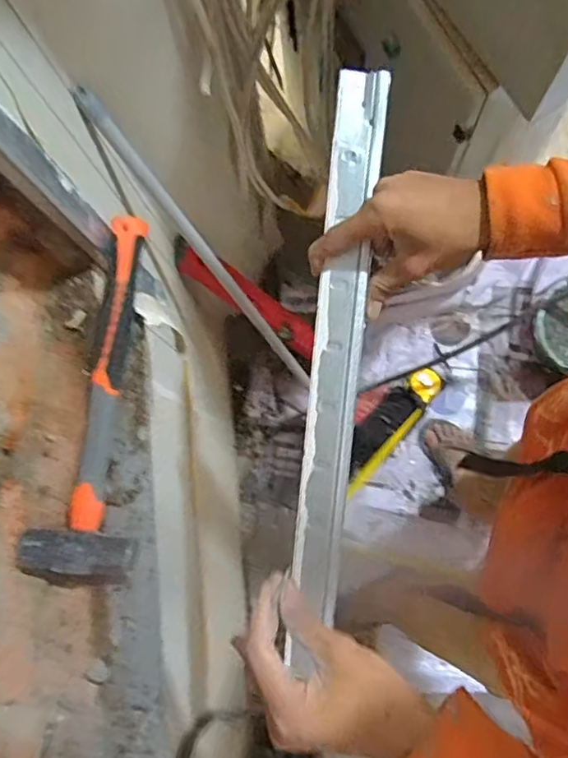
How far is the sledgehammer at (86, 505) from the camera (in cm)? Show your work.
Edge pixels: (149, 228), (47, 582)
Actual size parallel to the image plane ~ 37.7 cm
Apparent size = sqrt((149 - 47)**2 + (582 - 228)**2) = 368 px
Focal length ~ 590 px
Depth = focal length * actual size / apparent size = 590 * 37.7 / 368 = 60.4 cm
